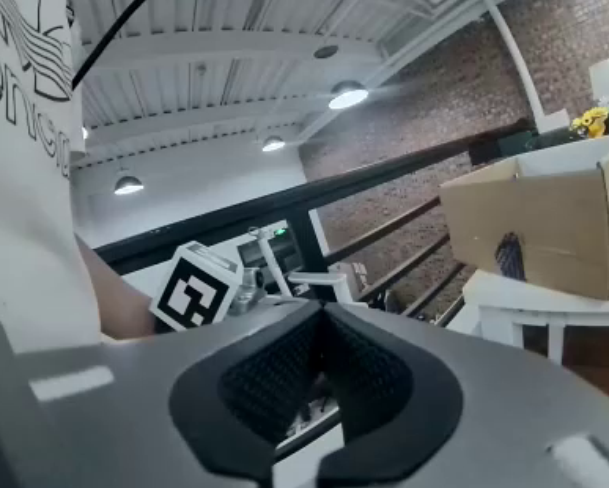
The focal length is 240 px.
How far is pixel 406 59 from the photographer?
8.885ft

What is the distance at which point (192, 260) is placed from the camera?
0.191 meters

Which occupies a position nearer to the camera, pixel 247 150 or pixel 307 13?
pixel 307 13

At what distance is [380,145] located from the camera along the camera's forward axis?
3.988 meters

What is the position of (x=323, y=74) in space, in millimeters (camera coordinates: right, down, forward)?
(268, -2673, 3157)

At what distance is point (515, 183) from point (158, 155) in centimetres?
495.3

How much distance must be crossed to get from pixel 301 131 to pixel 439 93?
131.38 inches

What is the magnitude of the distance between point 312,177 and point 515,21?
4.995 m

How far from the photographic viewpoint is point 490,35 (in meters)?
1.697

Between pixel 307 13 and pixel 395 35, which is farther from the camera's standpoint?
pixel 395 35

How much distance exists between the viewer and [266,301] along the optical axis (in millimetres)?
251

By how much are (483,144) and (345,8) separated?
7.226 ft

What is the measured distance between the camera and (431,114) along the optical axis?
9.546 feet

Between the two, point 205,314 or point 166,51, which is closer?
point 205,314

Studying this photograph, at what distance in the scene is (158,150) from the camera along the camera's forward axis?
3.847m

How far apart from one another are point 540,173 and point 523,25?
127.69 inches

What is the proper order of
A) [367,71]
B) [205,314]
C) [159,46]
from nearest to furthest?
[205,314] < [159,46] < [367,71]

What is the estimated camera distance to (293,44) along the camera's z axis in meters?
2.122

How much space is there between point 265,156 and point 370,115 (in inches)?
96.22

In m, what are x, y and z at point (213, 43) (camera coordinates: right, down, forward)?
(-0.957, -1.899, 1.742)

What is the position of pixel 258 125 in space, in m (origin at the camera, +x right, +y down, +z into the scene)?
(-0.995, -2.430, 4.502)

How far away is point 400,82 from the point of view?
120.81 inches

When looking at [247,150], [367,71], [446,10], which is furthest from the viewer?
[247,150]
